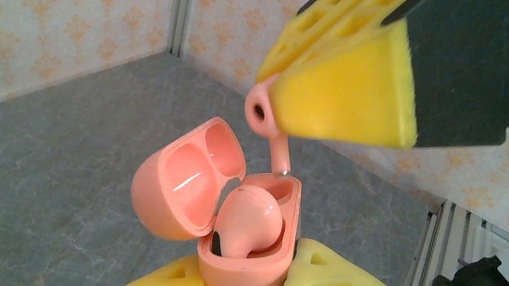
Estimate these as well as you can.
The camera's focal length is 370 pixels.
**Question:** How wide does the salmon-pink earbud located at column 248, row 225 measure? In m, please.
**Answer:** 0.015 m

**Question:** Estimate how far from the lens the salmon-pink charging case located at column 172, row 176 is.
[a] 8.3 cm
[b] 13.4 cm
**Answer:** [a] 8.3 cm

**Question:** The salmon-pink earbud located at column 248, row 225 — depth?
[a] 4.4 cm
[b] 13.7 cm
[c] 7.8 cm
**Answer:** [c] 7.8 cm

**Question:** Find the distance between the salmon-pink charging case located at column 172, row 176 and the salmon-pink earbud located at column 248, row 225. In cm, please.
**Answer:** 2.0 cm

